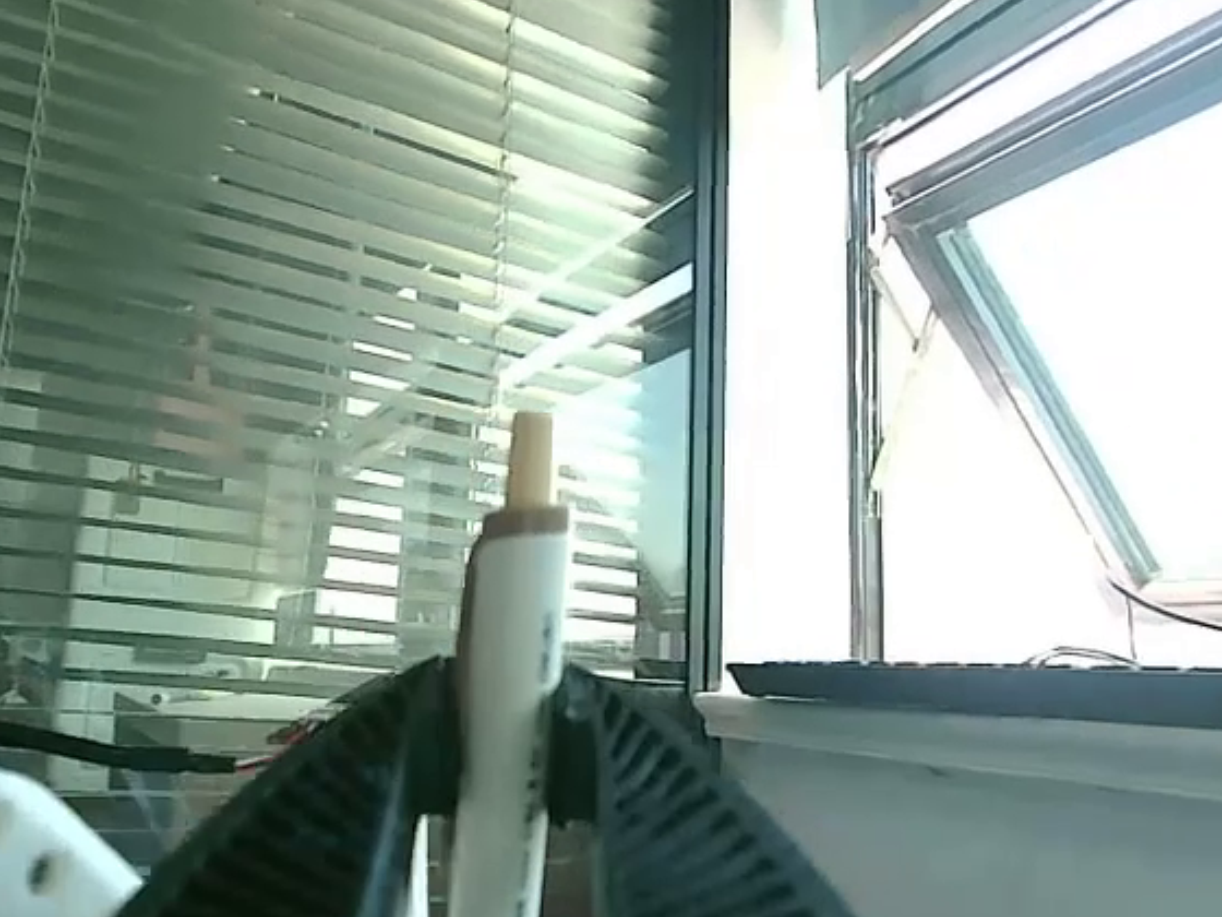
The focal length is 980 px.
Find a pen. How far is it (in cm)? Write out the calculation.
Location: (509, 610)
Edges: (460, 716), (551, 722)
Size in the image = sqrt((551 - 460)^2 + (722 - 716)^2) = 91 px
Physical size ≈ 1.1 cm
Depth = focal length * physical size / size in the image = 980 * 1.1 / 91 = 11.8 cm
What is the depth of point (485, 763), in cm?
12.1
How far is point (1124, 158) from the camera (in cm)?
76.6
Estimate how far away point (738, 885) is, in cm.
8.8
